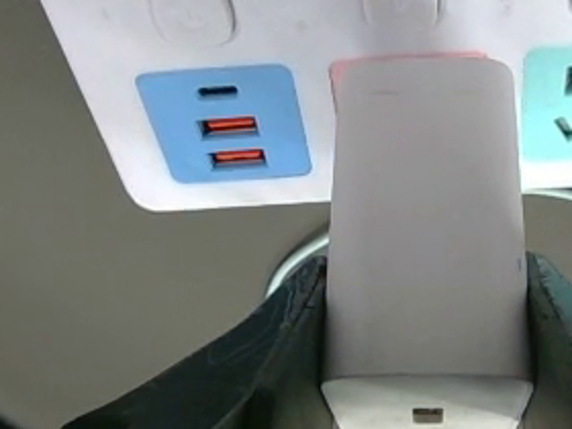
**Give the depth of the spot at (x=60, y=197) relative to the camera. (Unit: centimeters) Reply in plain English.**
The spot at (x=60, y=197) sits 25.6 centimeters from the camera.

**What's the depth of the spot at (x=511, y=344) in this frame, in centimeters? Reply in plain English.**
The depth of the spot at (x=511, y=344) is 10.8 centimeters.

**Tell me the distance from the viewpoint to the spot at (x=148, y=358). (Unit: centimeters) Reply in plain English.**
The estimated depth of the spot at (x=148, y=358) from the camera is 32.2 centimeters.

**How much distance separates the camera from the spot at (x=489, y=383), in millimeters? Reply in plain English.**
The z-distance from the camera to the spot at (x=489, y=383) is 107 millimeters.

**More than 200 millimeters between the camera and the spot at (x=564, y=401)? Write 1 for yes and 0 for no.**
0

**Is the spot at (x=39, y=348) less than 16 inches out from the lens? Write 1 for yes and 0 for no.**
1

